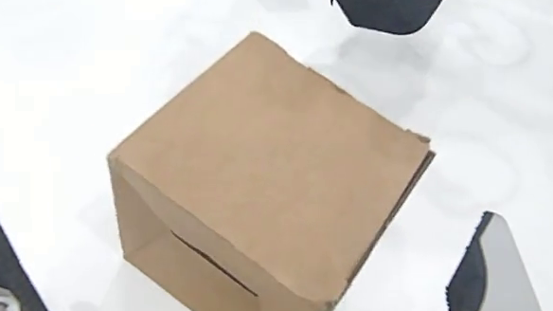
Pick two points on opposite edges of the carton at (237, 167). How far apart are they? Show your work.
True size ≈ 8.0 cm
Opposite edges: (162, 108), (362, 267)
Size in pixels = √((362 - 162)² + (267 - 108)²) = 256 px
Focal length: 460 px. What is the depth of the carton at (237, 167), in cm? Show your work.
Depth = focal length × true size / size in pixels = 460 × 8.0 / 256 = 14.4 cm
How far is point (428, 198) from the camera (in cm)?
25.3
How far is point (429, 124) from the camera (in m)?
0.28
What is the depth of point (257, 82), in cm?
16.1
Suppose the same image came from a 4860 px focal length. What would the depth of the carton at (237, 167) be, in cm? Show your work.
Depth = focal length × true size / size in pixels = 4860 × 8.0 / 256 = 151.9 cm
